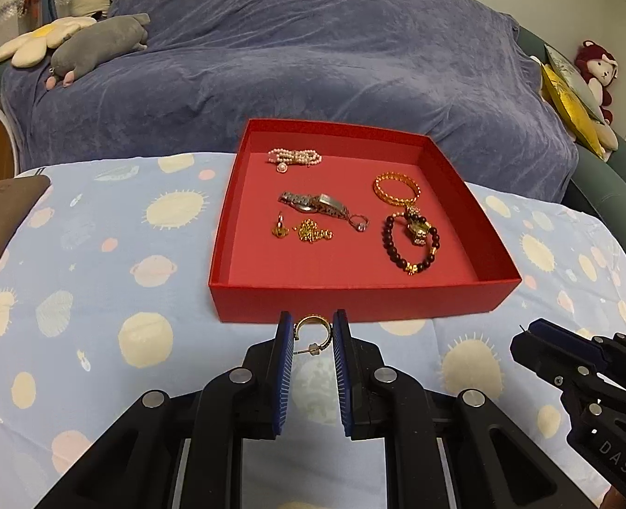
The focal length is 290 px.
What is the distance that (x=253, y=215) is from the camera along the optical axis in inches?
10.92

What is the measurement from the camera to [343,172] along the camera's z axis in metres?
0.34

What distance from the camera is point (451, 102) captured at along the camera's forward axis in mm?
714

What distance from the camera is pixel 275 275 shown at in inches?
9.29

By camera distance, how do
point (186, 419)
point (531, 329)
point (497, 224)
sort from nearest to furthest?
1. point (186, 419)
2. point (531, 329)
3. point (497, 224)

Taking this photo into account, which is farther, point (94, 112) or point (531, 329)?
point (94, 112)

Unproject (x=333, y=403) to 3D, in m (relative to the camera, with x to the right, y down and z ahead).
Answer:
(0.014, 0.099, 0.173)

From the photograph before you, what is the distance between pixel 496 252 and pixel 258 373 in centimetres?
23.8

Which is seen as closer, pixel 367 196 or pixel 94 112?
pixel 367 196

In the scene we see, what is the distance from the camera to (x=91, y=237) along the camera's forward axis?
229mm

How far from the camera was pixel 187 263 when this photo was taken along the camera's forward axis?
230 millimetres

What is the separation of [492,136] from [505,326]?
782 millimetres

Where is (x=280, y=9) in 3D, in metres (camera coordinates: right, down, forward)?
(-0.124, -0.908, 0.775)

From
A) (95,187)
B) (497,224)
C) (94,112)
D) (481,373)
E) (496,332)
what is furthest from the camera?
(94,112)

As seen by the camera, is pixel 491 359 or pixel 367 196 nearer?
pixel 491 359

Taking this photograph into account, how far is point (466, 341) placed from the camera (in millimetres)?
212

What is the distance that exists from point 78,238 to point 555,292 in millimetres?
549

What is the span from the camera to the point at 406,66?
829mm

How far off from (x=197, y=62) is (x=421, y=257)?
83.5cm

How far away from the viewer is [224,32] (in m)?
0.82

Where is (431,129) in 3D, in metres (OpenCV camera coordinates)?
(0.341, -0.358, 0.726)

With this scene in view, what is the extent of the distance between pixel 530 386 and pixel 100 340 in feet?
1.19

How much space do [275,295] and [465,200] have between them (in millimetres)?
229
